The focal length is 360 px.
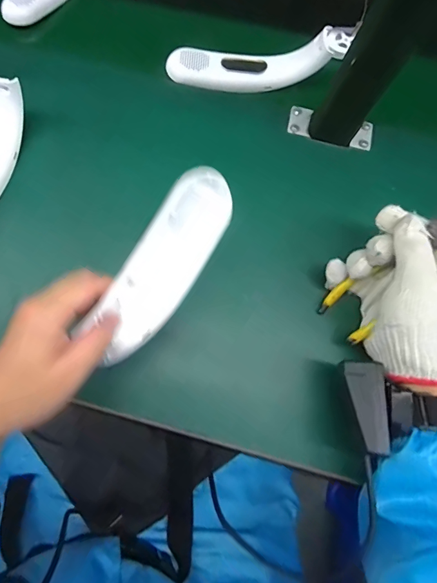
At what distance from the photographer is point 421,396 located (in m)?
0.323

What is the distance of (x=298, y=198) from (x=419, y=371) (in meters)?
0.221

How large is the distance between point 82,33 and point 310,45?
327mm

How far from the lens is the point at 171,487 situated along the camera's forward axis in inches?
20.93

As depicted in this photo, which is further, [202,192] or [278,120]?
[278,120]

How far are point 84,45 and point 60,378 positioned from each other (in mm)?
492

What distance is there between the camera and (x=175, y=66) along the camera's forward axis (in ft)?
1.387

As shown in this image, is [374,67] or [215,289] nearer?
[374,67]

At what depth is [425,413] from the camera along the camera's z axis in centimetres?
32.1

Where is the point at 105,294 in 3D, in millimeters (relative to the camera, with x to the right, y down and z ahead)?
(-86, 1, 269)

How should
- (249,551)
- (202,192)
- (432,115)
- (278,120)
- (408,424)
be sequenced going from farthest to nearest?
(432,115)
(249,551)
(278,120)
(408,424)
(202,192)

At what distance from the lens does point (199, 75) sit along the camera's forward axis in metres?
0.425

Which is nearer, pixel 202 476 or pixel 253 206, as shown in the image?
pixel 253 206

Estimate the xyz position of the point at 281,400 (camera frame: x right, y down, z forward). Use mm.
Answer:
(66, 115, 427)

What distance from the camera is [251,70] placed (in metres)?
0.438

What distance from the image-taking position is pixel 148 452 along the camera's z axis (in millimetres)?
552

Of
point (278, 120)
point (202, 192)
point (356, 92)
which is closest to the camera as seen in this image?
point (202, 192)

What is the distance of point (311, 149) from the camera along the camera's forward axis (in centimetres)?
43.4

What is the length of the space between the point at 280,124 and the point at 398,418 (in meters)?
0.335

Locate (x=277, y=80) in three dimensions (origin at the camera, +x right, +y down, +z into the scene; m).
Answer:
(0.075, -0.271, 0.442)

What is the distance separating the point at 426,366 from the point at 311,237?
0.176 meters

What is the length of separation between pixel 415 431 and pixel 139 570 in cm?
27.9

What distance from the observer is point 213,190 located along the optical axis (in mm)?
273
